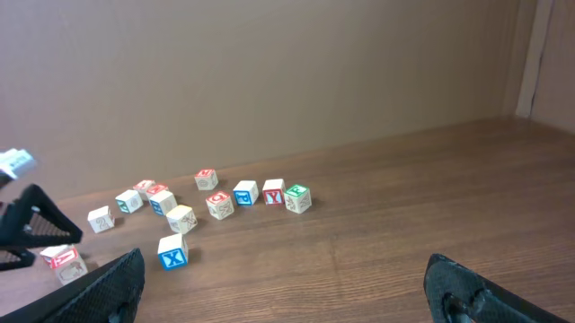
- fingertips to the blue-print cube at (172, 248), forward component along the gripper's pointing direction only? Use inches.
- 8.4 in
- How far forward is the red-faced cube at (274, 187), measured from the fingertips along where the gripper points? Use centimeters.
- 33.2 cm
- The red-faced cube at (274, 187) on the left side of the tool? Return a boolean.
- true
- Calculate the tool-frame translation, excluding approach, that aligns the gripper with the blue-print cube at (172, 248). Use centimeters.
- left by 14.2 cm, then down by 18.1 cm
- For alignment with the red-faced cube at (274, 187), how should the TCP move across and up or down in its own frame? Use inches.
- left by 0.7 in, then down by 6.3 in
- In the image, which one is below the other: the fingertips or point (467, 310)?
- point (467, 310)
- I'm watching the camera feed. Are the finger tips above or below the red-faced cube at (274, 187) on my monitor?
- below
